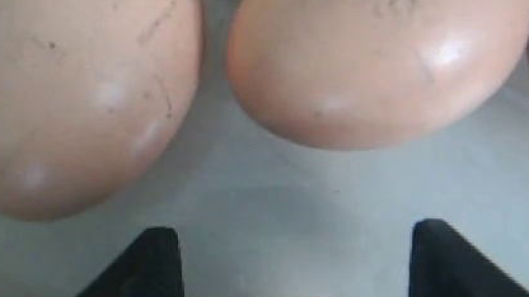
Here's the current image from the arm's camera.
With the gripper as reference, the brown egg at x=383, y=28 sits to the right.
